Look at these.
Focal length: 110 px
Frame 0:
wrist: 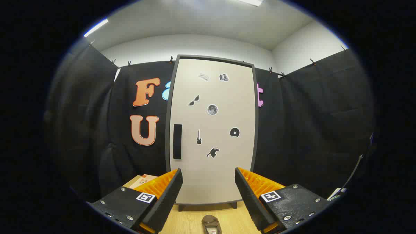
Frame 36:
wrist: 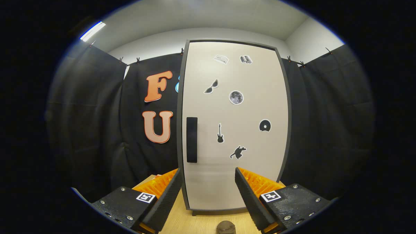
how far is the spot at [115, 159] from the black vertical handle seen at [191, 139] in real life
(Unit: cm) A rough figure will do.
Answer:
approx. 100cm
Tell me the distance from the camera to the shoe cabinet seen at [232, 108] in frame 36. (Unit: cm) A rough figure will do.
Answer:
approx. 31cm
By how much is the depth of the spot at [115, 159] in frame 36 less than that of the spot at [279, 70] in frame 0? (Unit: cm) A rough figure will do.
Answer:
38cm
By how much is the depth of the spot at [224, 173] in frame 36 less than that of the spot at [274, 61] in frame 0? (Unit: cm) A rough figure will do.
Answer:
87cm
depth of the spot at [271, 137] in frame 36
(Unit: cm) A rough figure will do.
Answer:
approx. 31cm
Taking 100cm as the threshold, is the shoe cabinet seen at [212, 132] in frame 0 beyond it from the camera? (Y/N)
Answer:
N
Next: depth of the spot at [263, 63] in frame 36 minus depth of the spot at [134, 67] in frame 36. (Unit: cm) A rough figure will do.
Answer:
approx. -60cm
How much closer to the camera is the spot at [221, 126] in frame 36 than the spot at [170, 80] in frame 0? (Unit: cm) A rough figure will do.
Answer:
62cm
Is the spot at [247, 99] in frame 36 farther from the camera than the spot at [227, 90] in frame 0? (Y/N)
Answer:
N
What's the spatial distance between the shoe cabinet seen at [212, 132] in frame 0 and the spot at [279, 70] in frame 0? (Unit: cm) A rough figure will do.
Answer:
approx. 133cm
